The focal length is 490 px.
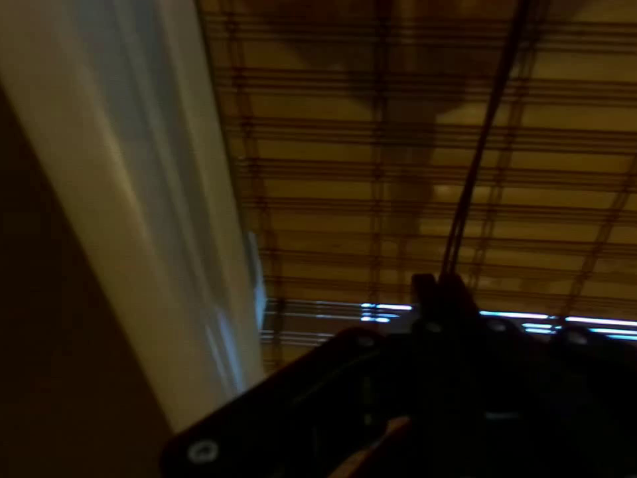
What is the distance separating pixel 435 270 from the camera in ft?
0.765

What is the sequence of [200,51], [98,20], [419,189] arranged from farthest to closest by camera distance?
1. [419,189]
2. [200,51]
3. [98,20]

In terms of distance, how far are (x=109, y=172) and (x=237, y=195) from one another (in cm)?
5.9

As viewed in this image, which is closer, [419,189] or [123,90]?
[123,90]

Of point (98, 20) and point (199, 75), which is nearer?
point (98, 20)

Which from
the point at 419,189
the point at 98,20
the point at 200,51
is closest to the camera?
the point at 98,20

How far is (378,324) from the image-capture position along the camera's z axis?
0.251 metres

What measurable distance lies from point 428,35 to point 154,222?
117 millimetres

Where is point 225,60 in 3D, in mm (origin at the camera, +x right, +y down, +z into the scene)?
(-32, -63, 174)

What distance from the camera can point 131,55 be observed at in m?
0.154

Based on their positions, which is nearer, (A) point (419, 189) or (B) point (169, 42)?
(B) point (169, 42)

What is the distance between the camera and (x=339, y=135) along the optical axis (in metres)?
0.188

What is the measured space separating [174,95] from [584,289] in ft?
0.655

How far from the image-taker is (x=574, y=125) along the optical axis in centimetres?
17.0

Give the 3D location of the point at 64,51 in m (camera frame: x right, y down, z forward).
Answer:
(-0.073, -0.054, 0.146)

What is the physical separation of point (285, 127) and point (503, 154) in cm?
8.4

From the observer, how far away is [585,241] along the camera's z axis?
20.6 centimetres

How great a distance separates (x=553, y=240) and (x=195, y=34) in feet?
0.544

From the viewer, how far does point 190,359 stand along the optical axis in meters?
0.230

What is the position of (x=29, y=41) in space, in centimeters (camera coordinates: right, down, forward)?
(-8.1, -5.6, 14.4)

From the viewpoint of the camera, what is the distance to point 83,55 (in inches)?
5.78

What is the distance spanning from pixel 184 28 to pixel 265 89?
0.032m

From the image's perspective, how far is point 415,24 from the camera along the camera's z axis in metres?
0.155
